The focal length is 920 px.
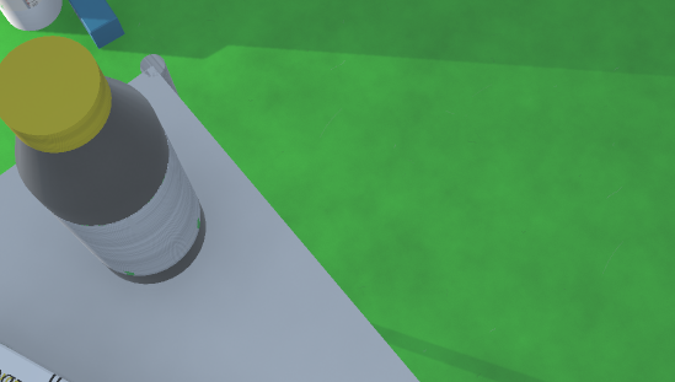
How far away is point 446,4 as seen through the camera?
3.052 ft

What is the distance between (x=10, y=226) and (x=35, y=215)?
11 millimetres

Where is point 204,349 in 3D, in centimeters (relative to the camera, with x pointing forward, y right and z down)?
(36.5, -5.3, 6.3)

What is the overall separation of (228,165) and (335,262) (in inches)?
18.24

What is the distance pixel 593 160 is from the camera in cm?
87.5

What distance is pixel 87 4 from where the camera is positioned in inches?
35.26

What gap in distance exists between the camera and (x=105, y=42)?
0.914 meters

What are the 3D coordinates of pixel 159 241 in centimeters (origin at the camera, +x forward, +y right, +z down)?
(33.0, -6.4, 1.8)

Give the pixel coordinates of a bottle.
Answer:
(98, 160)

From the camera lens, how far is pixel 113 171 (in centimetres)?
27.3

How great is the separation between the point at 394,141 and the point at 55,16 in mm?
369

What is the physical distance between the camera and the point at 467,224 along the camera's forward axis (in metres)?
0.856

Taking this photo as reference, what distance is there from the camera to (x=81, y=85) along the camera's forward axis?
248mm

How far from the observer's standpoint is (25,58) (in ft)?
0.823

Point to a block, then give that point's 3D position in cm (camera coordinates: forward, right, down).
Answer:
(95, 14), at (89.2, -23.7, -17.4)
